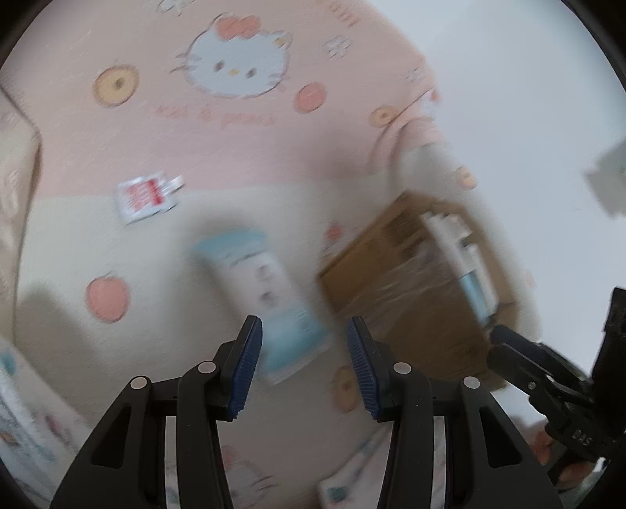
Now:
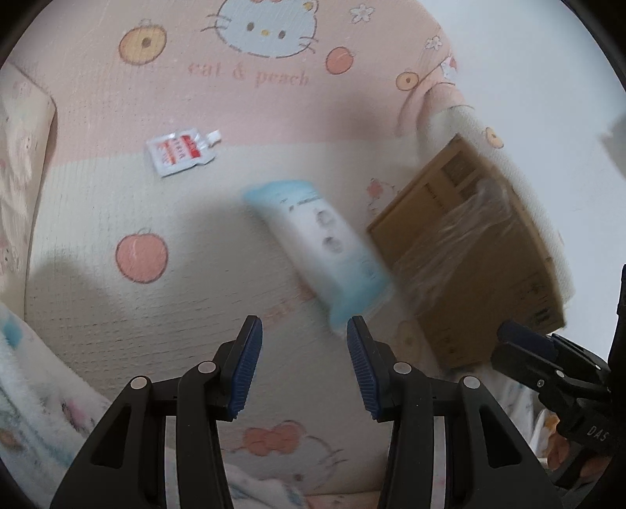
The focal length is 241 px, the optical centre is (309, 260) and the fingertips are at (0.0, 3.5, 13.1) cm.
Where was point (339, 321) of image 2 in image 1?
[271, 368]
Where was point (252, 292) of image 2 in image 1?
[197, 336]
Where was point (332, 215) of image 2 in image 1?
[274, 269]
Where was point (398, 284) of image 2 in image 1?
[339, 332]
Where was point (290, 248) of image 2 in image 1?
[230, 301]
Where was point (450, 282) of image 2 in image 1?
[386, 337]
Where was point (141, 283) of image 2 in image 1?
[106, 322]
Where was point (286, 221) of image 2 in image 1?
[226, 276]
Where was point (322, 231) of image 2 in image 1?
[260, 287]
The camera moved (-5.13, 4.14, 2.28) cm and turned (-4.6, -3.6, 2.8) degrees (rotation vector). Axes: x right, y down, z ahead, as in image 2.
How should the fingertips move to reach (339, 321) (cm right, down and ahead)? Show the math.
Same point in image 1: (271, 368)
Lens distortion: too large to triangulate
Depth ≈ 24.6 cm
Right of the camera ≈ 3.1 cm
Down from the camera ≈ 6.5 cm
Offset = (right, down, depth) − fingertips = (3.1, 6.5, 24.6) − (0.0, 3.5, 13.1) = (3.1, 3.0, 11.5) cm
Would the fingertips close on that exact spot? no
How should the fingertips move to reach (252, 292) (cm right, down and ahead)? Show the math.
Same point in image 1: (197, 336)
Lens distortion: too large to triangulate
Depth ≈ 23.2 cm
Right of the camera ≈ -5.7 cm
Down from the camera ≈ 3.2 cm
Offset = (right, down, depth) − fingertips = (-5.7, 3.2, 23.2) − (0.0, 3.5, 13.1) = (-5.7, -0.3, 10.1) cm
Would the fingertips close on that exact spot? no
